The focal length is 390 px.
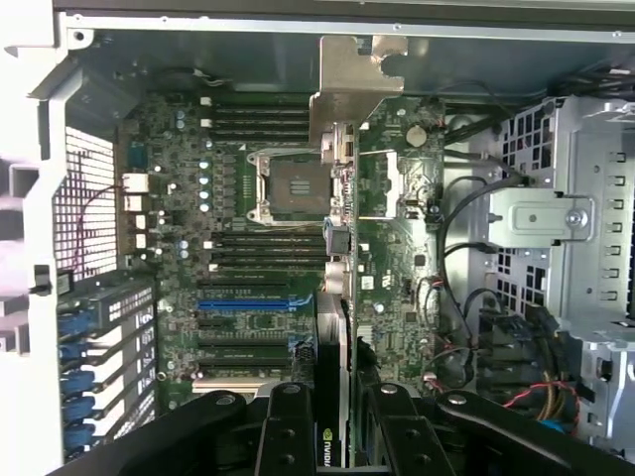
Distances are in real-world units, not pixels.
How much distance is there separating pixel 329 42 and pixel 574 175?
0.282 meters

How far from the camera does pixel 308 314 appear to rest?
39.3 centimetres

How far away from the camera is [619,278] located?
0.320 metres

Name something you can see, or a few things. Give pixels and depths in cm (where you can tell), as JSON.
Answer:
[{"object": "CPU socket", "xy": [293, 187], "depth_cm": 38.2}, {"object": "gpu", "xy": [339, 297]}, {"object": "drive cage", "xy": [571, 228], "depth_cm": 31.5}]

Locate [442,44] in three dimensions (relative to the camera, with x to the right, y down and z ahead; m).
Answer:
(0.081, -0.128, 0.249)

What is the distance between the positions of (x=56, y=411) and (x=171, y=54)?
251 mm

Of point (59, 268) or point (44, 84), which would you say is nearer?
point (44, 84)

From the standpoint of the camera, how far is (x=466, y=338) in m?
0.375

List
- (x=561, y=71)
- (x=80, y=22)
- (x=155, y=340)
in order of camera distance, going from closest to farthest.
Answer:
(x=80, y=22) < (x=561, y=71) < (x=155, y=340)

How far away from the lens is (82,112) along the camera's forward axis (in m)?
0.272

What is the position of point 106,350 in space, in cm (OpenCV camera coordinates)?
(-15.8, 8.2, 29.2)

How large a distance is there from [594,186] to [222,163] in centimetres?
32.5

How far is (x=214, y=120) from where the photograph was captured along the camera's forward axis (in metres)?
0.372

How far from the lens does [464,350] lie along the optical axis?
0.379 m

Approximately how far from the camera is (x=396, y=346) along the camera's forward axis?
1.311ft

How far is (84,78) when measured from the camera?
245 mm

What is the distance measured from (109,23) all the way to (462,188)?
331 millimetres

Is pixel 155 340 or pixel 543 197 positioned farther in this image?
pixel 155 340
